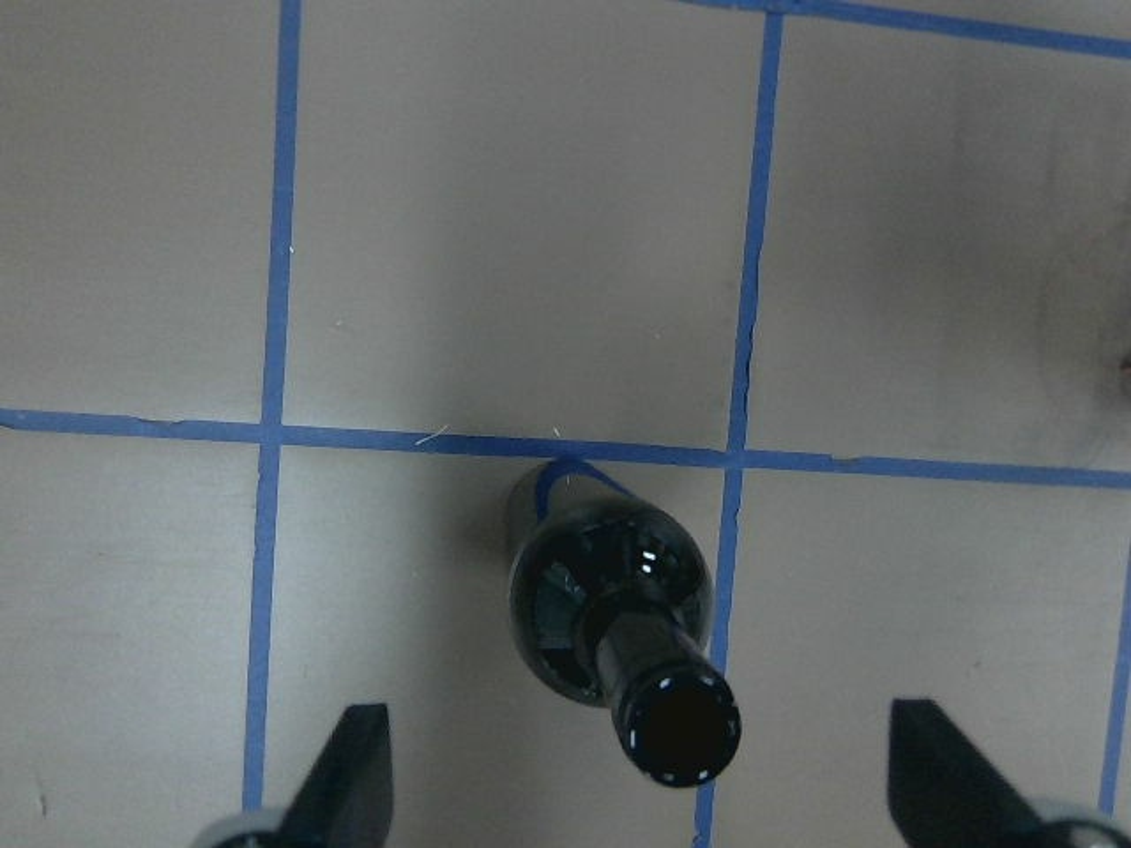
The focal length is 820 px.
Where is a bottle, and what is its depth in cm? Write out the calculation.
Pixel: (610, 583)
Endpoints: (519, 646), (709, 604)
Size in pixels = sqrt((709 - 519)^2 + (646 - 604)^2) = 195 px
Actual size: about 6.6 cm
Depth = focal length * actual size / size in pixels = 820 * 6.6 / 195 = 27.8 cm
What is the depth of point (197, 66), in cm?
39.6
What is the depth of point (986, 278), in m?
0.449
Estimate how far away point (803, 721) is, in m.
0.454
